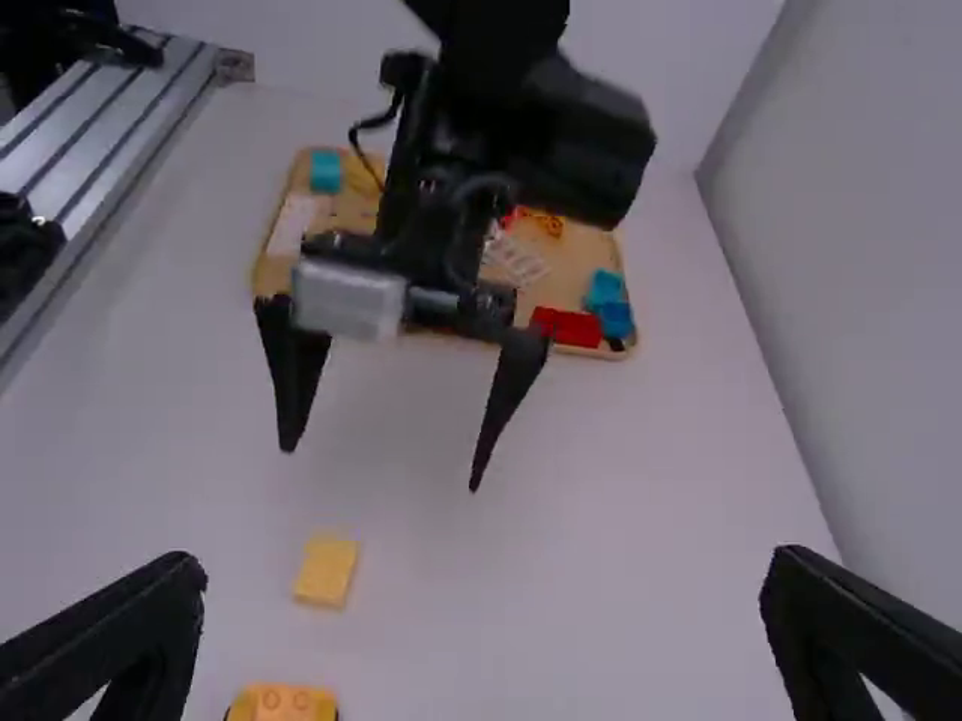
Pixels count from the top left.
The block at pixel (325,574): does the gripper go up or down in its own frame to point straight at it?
Shift down.

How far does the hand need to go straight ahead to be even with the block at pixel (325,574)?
21.5 centimeters from the fingertips.

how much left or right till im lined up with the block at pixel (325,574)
10.4 centimeters to the left, approximately.

